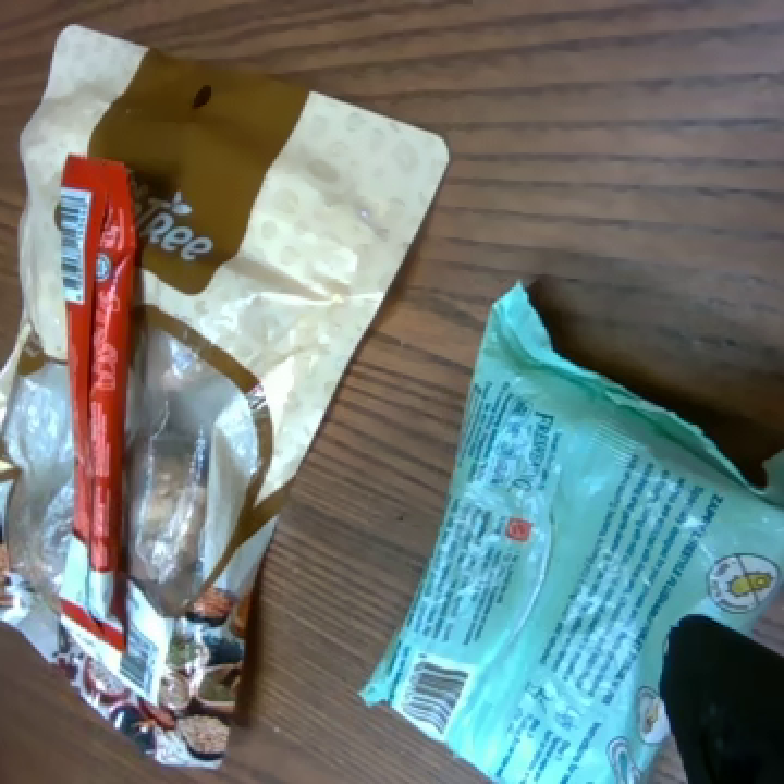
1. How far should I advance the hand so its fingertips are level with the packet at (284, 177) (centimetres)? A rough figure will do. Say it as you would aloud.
Twelve centimetres.
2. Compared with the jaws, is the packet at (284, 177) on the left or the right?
Left.
